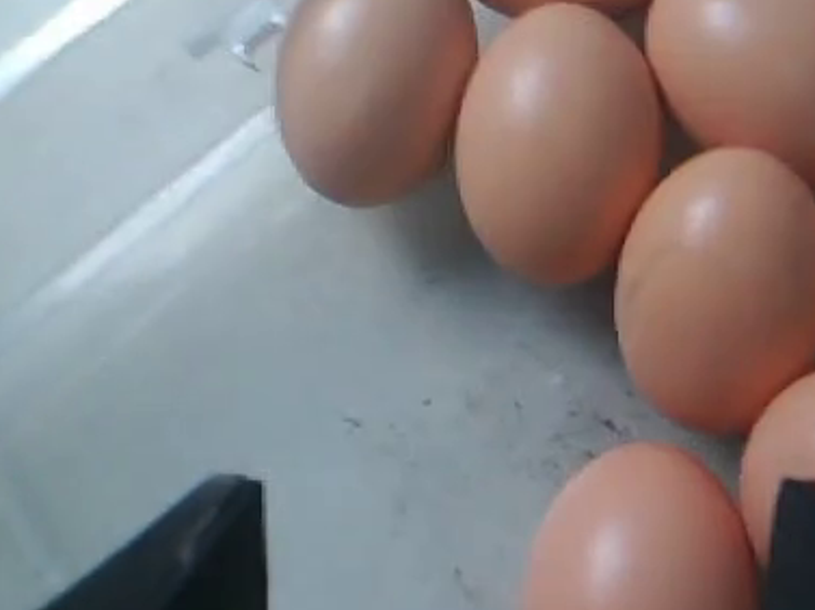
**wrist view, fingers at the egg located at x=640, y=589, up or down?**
Down

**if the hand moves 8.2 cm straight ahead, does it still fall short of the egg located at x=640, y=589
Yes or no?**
No

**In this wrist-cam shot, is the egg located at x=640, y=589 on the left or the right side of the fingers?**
Right

